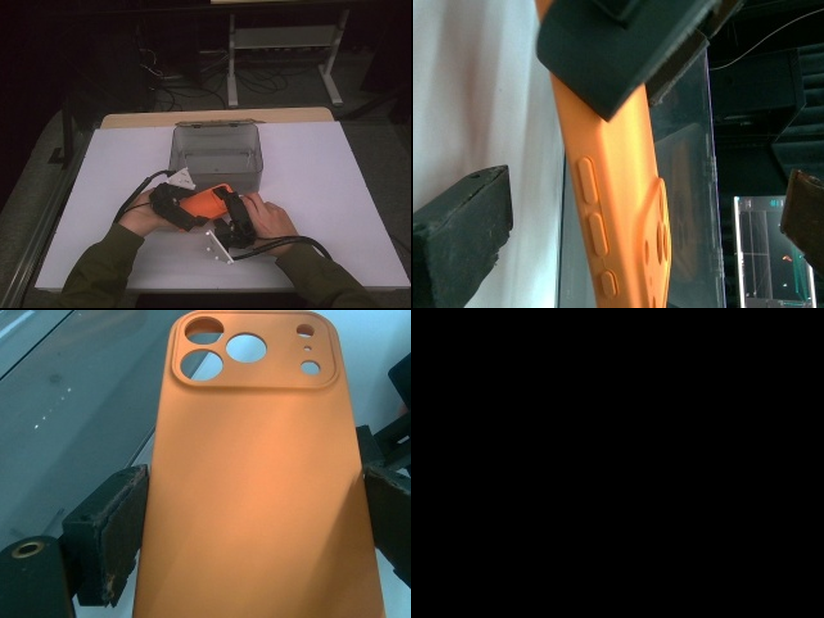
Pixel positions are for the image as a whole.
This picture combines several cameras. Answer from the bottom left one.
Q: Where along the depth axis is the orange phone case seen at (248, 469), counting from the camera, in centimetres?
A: Its depth is about 9.1cm.
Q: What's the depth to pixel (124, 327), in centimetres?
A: Estimated at 22.2cm.
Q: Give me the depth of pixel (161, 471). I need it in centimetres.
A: Pixel (161, 471) sits about 9.4cm away.
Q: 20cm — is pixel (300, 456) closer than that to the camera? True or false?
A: true
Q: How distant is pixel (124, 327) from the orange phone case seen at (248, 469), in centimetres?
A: Best guess: 18.6cm.
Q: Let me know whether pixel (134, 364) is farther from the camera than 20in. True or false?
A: false
